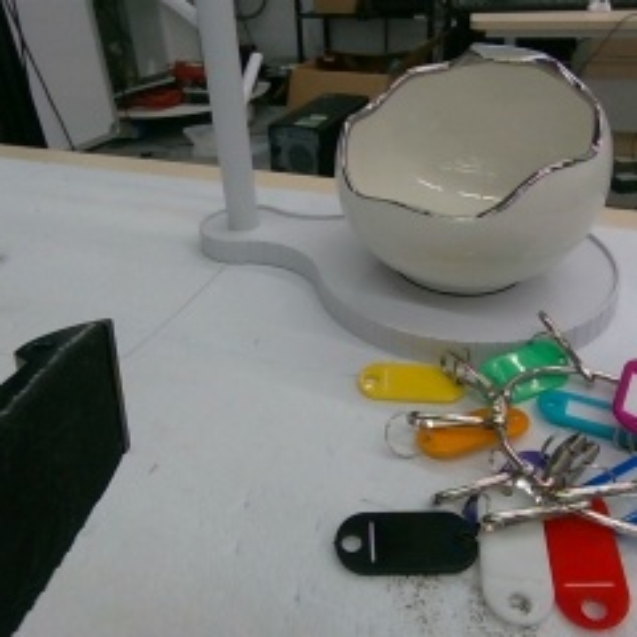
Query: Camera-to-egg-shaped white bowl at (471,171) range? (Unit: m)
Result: 0.333 m or so.
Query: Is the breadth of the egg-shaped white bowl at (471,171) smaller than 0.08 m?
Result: no
